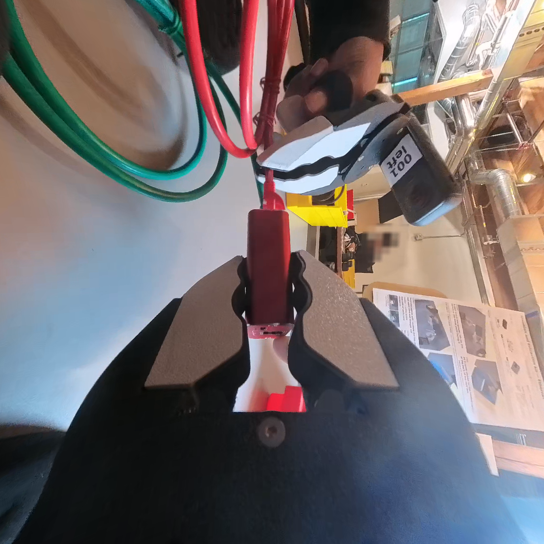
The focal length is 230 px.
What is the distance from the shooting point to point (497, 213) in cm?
328.4

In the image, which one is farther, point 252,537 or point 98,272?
point 98,272

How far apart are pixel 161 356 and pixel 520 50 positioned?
4.822m

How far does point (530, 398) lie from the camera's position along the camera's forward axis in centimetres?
54.5

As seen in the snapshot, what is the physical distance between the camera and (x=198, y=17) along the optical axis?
169mm

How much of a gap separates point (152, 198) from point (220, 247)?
0.082 m

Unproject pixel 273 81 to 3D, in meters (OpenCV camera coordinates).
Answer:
(0.001, -0.116, 0.139)

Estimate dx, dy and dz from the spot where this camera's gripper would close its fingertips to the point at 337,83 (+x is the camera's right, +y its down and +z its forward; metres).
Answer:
(0.049, -0.130, 0.023)

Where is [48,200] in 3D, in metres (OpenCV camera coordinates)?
(-0.096, -0.031, 0.098)

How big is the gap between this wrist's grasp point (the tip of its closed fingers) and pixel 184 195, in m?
0.076

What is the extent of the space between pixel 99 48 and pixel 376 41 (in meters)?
0.200

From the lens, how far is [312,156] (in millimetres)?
169

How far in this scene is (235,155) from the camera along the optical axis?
0.463ft

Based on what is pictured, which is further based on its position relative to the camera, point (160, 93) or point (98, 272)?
point (160, 93)

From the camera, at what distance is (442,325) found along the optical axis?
58.1cm

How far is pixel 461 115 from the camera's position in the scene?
12.021 feet

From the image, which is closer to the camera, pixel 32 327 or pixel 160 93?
pixel 32 327

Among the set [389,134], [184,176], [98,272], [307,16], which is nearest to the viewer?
[98,272]

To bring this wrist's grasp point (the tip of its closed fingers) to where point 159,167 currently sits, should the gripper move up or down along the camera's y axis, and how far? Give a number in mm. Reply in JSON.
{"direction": "up", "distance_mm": 63}

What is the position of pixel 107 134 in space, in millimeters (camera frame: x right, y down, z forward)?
(-88, -74, 123)

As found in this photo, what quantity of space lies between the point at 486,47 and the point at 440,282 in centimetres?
357.5

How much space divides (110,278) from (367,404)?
132 millimetres

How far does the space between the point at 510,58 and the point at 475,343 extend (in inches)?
170.16

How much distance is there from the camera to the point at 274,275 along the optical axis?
11.1 cm

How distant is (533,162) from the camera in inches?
137.67

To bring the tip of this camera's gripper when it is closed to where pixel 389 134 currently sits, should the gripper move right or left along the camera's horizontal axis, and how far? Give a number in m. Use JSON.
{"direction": "right", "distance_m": 0.103}

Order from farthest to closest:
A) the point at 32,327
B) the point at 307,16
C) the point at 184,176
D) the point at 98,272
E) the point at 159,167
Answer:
1. the point at 307,16
2. the point at 184,176
3. the point at 159,167
4. the point at 98,272
5. the point at 32,327
